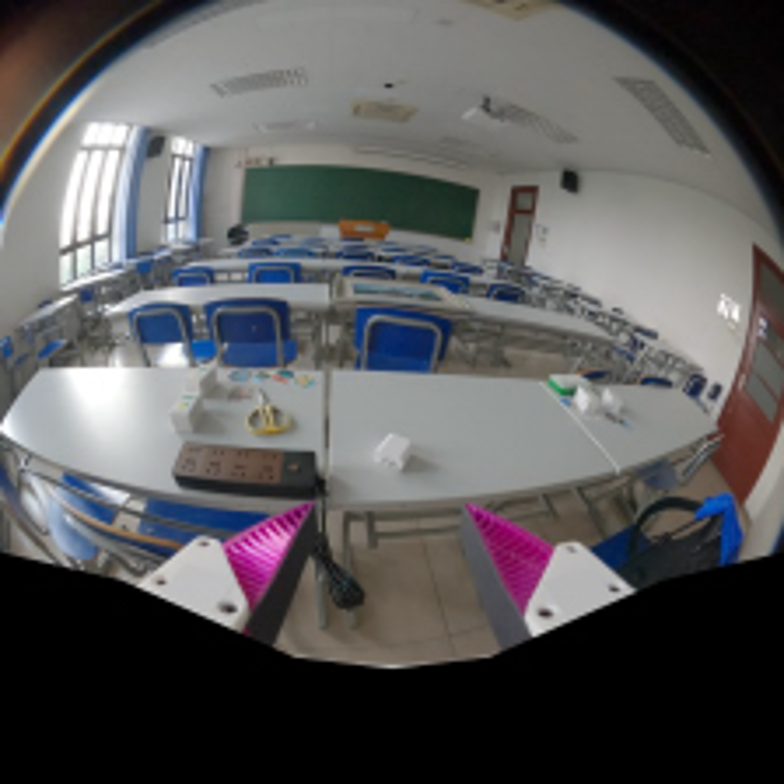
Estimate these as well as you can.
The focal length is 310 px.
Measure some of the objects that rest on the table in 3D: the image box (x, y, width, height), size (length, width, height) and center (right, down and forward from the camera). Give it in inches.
1. brown power strip: [172, 441, 146, 59]; [8.8, 2.6, 1.3]; [-8.5, 4.7, 15.7] in
2. white box: [374, 434, 36, 35]; [2.1, 1.9, 1.0]; [0.1, 3.9, 19.6] in

